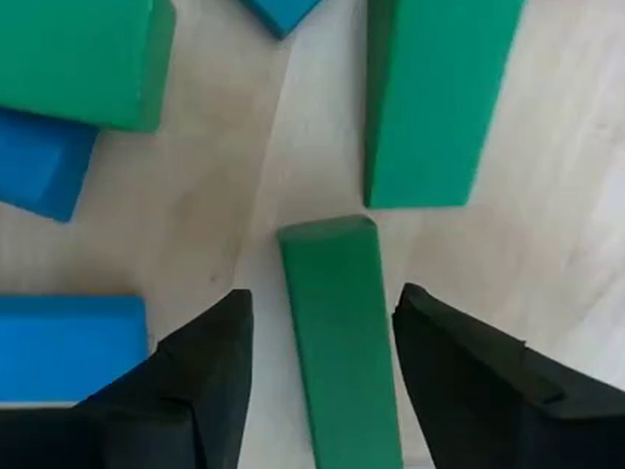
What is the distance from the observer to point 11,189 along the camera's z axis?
96 mm

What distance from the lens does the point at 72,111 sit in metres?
0.09

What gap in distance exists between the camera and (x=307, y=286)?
0.387ft

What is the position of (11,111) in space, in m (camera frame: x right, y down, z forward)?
(-0.062, -0.025, 0.093)

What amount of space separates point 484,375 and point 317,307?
0.05m

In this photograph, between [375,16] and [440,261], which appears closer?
[375,16]

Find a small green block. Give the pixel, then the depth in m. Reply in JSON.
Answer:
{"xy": [339, 345], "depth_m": 0.123}

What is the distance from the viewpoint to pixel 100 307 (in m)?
0.12

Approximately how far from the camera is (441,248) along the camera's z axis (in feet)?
0.45

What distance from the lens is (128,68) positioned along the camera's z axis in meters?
0.09

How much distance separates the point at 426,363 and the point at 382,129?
5.5cm

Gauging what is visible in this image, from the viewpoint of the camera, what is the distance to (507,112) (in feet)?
0.42

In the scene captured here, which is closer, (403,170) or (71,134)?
(71,134)

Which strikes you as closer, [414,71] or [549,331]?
[414,71]

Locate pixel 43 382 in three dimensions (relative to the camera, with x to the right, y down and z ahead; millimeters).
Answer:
(-66, 37, 114)

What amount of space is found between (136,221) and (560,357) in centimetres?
13.1

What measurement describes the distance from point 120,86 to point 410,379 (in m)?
0.08

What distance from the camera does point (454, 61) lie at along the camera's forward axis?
0.356 ft
